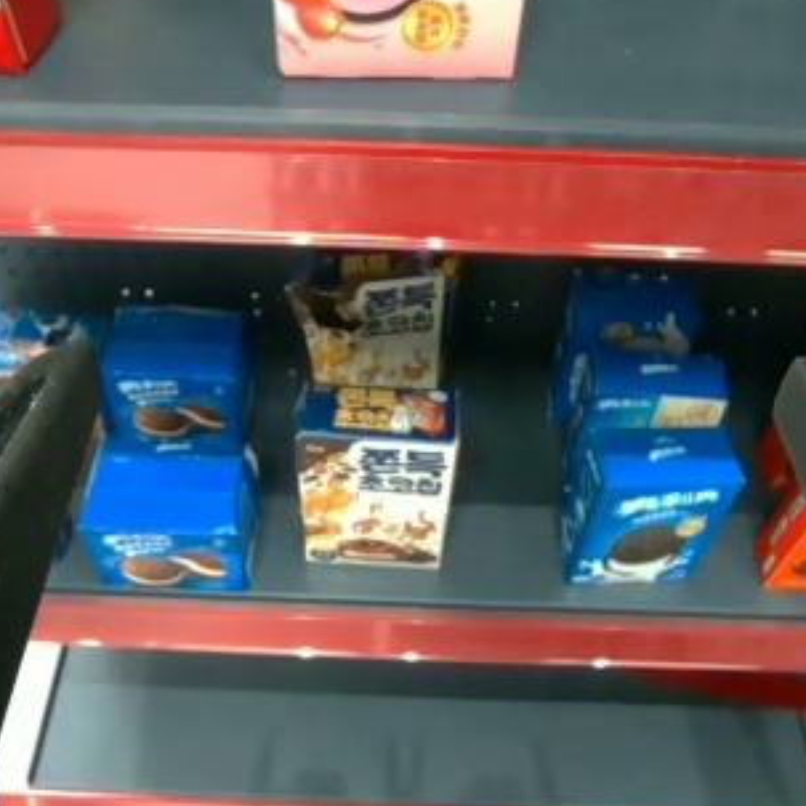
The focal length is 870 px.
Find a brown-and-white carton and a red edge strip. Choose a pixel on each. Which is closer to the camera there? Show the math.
Brown-and-white carton: pixel (376, 472), depth: about 59.0 cm
Red edge strip: pixel (371, 179), depth: about 31.9 cm
Compare the depths: 31.9 < 59.0
Answer: red edge strip
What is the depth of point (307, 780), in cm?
96.4
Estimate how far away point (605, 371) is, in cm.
62.9
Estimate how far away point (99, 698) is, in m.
0.995
